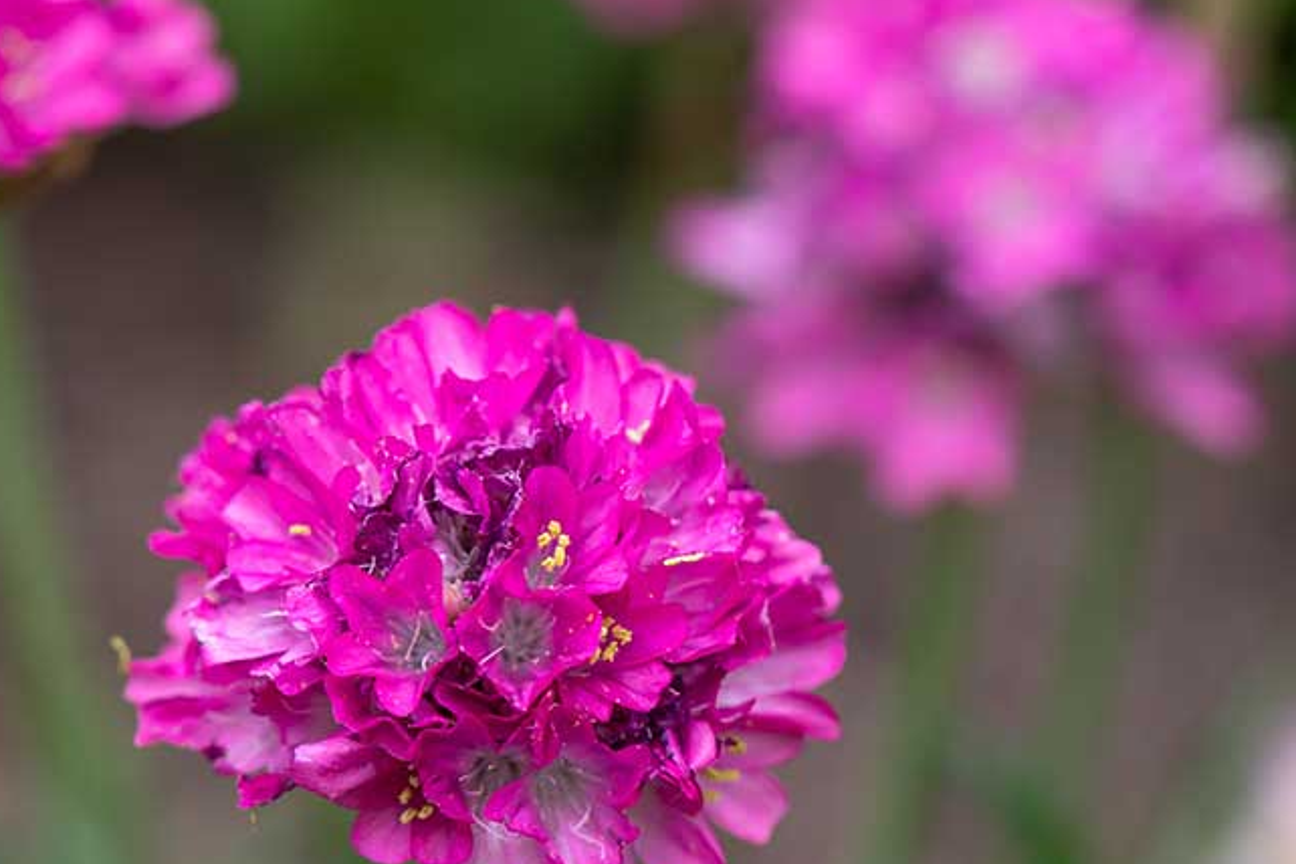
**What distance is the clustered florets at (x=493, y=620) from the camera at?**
0.120 m

